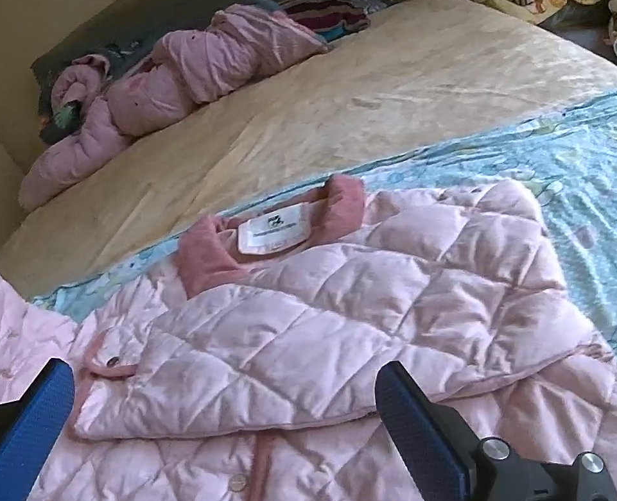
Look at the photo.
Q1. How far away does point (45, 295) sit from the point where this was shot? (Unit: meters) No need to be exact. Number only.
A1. 0.64

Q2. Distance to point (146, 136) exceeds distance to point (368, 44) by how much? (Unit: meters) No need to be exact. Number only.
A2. 0.30

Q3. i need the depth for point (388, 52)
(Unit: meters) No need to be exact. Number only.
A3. 0.93

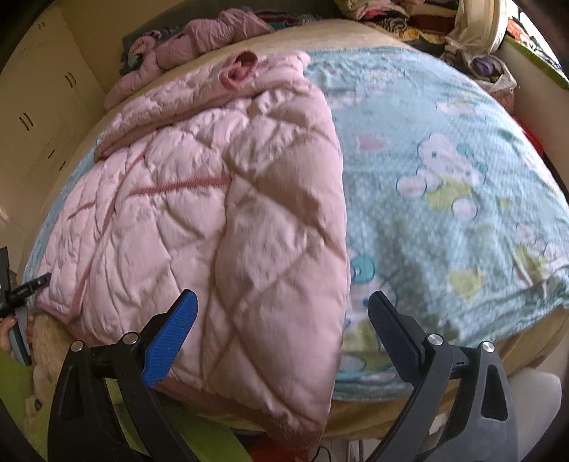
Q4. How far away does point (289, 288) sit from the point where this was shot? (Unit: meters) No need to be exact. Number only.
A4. 0.12

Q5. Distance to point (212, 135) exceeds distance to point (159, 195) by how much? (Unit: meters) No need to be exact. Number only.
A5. 0.03

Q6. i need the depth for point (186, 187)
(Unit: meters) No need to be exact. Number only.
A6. 0.18

